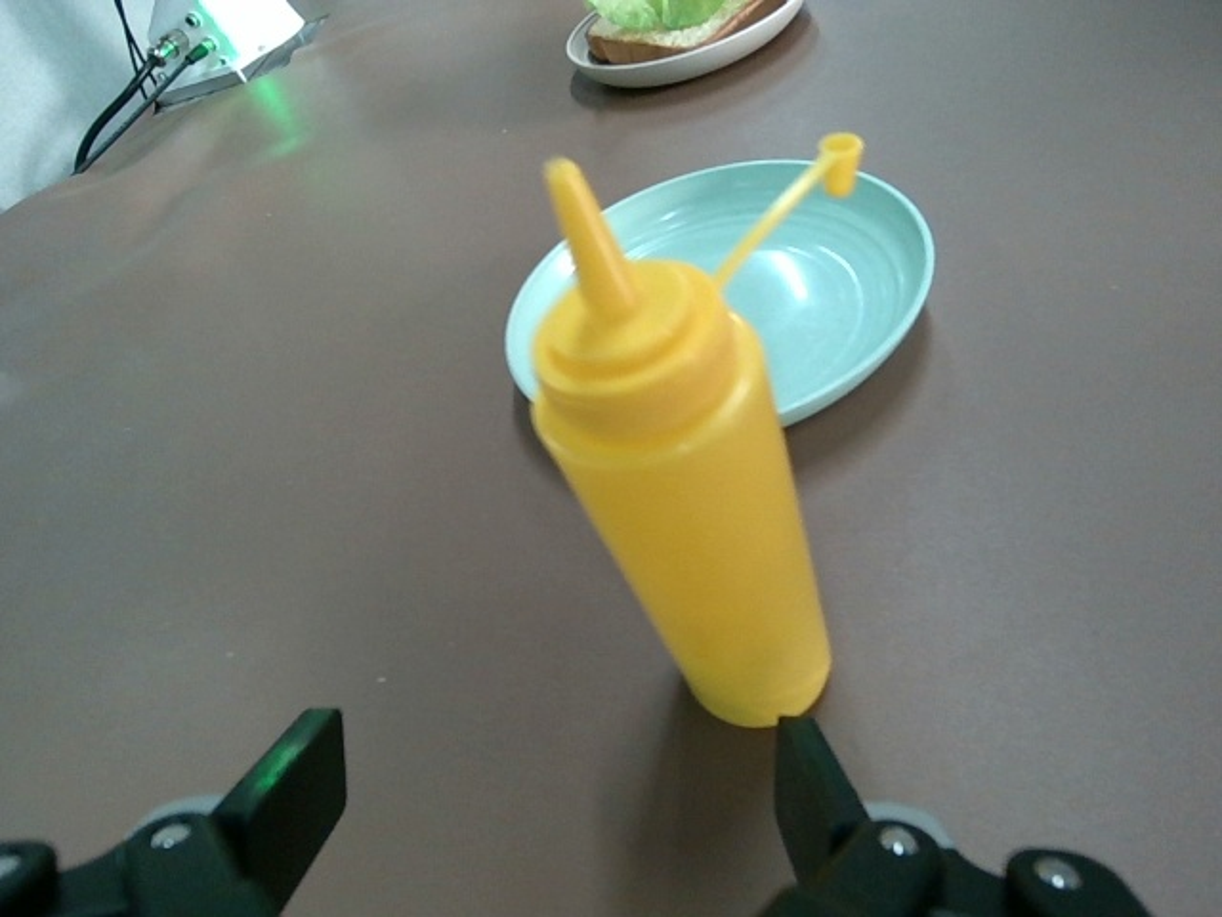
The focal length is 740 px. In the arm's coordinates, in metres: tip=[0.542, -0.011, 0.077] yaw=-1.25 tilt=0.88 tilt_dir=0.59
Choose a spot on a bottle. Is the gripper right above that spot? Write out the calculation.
Bottle: at (655, 415)
Where the gripper would land: (661, 824)
Gap right in the picture: about 0.040 m
Gap up in the picture: about 0.027 m
Picture right, in the arm's axes = (cos(yaw), sin(yaw)) = (cos(-1.25), sin(-1.25)) = (0.315, -0.949)
Picture up, in the arm's axes = (-sin(yaw), cos(yaw)) = (0.949, 0.315)
Move = gap right * picture right + gap up * picture up = 0.040 * (0.315, -0.949) + 0.027 * (0.949, 0.315) = (0.038, -0.029) m
Goal = tip + move = (0.542, -0.011) + (0.038, -0.029) = (0.580, -0.040) m
Length of the move = sqrt(0.038^2 + (-0.029)^2) = 0.048 m
Lined up (within 0.02 m)? 0.048 >= 0.02, so no
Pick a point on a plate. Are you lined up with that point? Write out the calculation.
Plate: at (833, 287)
Where the gripper would land: (661, 824)
Gap right in the picture: about 0.096 m
Gap up in the picture: about 0.222 m
Picture right, in the arm's axes = (cos(yaw), sin(yaw)) = (cos(-1.25), sin(-1.25)) = (0.315, -0.949)
Picture up, in the arm's axes = (-sin(yaw), cos(yaw)) = (0.949, 0.315)
Move = gap right * picture right + gap up * picture up = 0.096 * (0.315, -0.949) + 0.222 * (0.949, 0.315) = (0.241, -0.021) m
Goal = tip + move = (0.542, -0.011) + (0.241, -0.021) = (0.783, -0.032) m
Length of the move = sqrt(0.241^2 + (-0.021)^2) = 0.242 m
Lined up (within 0.02 m)? 0.242 >= 0.02, so no
